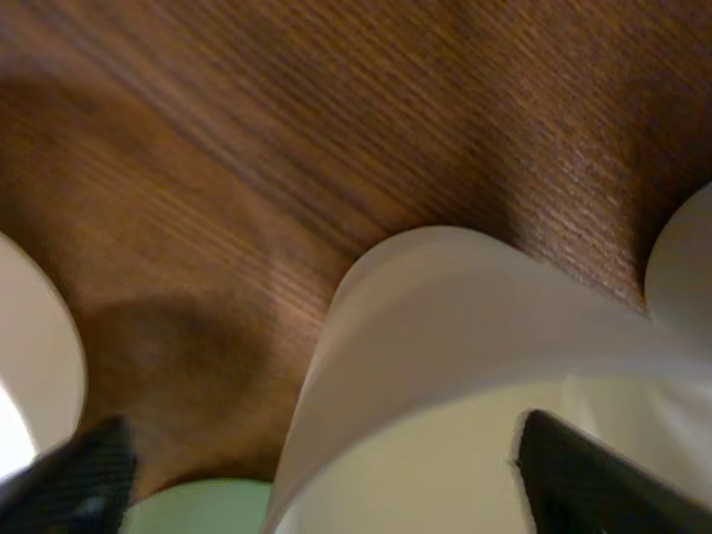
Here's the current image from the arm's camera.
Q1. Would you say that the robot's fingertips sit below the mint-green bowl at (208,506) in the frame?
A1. No

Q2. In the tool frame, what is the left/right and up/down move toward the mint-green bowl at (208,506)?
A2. Left: 0.036 m, then down: 0.054 m

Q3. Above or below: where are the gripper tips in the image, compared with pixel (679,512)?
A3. Above

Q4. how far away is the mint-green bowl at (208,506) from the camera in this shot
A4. 0.142 m

